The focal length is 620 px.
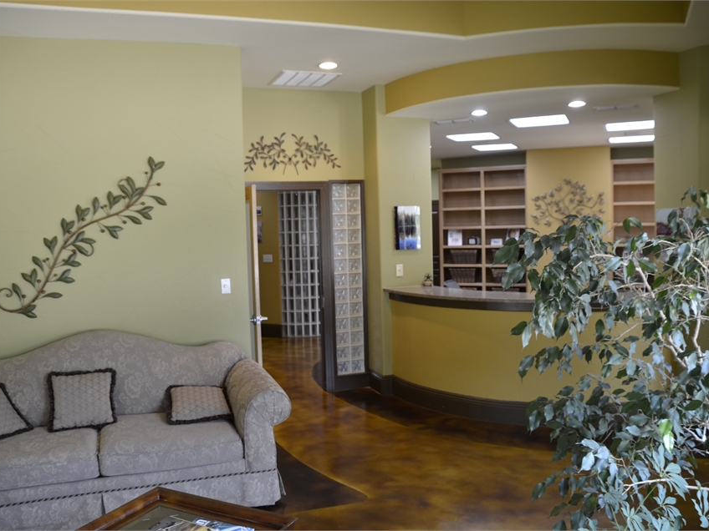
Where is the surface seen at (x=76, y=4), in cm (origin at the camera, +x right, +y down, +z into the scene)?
(-165, -155, 367)

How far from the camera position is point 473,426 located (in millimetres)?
5076

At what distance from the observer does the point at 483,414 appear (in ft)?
17.1

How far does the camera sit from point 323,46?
456 cm

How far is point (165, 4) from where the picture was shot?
3831 mm

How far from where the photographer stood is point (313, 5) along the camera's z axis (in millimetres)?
4076

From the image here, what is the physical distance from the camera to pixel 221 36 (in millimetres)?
4300

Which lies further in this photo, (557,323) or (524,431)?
(524,431)

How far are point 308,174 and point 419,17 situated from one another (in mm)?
2114

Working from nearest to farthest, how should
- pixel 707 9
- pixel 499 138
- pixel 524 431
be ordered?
pixel 707 9
pixel 524 431
pixel 499 138

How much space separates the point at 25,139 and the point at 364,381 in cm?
386

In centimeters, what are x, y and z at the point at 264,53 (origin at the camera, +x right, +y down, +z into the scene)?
(-69, -162, 471)

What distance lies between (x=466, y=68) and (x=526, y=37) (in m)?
0.74

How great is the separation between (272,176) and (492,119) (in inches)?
95.3

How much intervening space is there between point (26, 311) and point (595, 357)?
417cm

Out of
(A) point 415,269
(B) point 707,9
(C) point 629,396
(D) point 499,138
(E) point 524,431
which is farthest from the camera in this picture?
(D) point 499,138

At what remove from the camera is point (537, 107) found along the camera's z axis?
5.93 metres

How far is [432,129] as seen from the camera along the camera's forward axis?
718cm

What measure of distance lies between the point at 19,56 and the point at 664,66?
4.86m

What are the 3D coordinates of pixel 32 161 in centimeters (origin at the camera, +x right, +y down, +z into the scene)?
(-219, -71, 418)

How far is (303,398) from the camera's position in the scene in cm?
609

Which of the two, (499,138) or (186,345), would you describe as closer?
(186,345)
